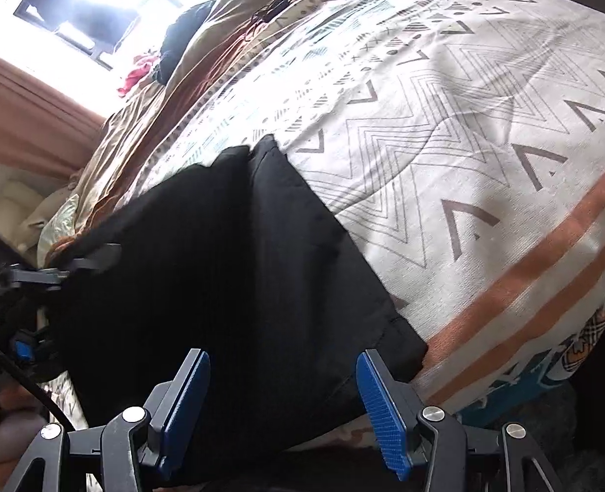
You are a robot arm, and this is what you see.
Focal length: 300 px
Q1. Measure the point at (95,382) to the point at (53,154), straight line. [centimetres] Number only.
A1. 191.0

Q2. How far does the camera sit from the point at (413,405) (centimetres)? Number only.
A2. 7.9

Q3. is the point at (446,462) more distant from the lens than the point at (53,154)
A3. no

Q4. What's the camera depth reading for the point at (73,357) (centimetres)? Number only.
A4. 13.8

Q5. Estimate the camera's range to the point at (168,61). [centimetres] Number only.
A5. 113.4

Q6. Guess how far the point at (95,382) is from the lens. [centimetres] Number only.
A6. 14.1

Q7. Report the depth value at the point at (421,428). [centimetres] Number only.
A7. 6.9

